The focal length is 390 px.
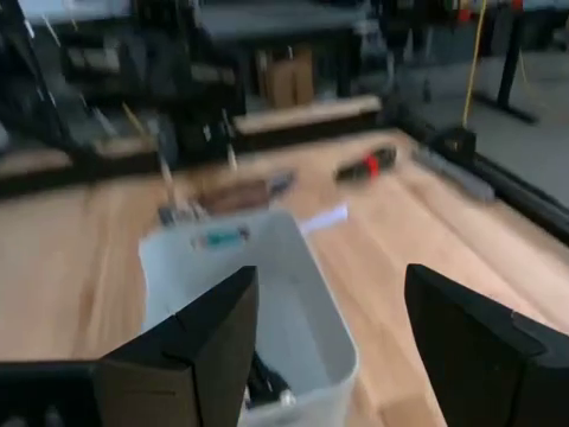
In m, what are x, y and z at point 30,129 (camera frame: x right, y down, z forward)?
(-0.361, -0.119, 0.564)

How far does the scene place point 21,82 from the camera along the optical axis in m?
3.122

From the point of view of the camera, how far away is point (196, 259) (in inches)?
14.75

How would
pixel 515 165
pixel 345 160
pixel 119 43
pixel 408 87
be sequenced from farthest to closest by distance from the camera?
pixel 408 87, pixel 515 165, pixel 345 160, pixel 119 43

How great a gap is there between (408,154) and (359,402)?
17.24 inches

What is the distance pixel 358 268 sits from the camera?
16.16 inches

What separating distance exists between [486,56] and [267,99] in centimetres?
228.0

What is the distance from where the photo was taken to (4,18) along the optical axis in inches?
108.32

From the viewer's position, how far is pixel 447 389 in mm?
81

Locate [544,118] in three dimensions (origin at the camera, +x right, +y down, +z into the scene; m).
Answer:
(1.996, -0.733, 2.864)

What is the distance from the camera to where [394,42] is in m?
3.179

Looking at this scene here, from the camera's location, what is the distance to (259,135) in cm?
69.9

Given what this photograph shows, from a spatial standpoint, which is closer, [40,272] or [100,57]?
[100,57]

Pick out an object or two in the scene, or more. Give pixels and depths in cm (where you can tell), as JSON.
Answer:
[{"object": "grey tray", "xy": [311, 291], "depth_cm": 32.6}, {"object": "black-and-red cable", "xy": [366, 164]}]

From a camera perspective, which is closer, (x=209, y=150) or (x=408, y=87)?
(x=209, y=150)

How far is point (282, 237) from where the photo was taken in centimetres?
37.3

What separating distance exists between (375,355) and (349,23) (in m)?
0.918

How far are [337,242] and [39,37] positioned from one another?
2.942m
